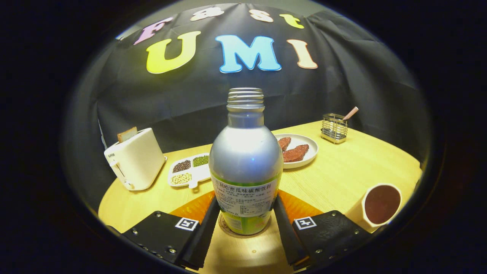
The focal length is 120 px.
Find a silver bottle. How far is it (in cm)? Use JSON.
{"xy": [245, 153], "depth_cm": 8.3}
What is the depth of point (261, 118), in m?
0.092
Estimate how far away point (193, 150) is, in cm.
49.8
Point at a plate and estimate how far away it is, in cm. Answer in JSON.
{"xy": [298, 139], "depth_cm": 42.6}
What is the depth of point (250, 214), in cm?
10.0
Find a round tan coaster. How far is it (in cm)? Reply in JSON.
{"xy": [223, 227], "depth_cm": 15.1}
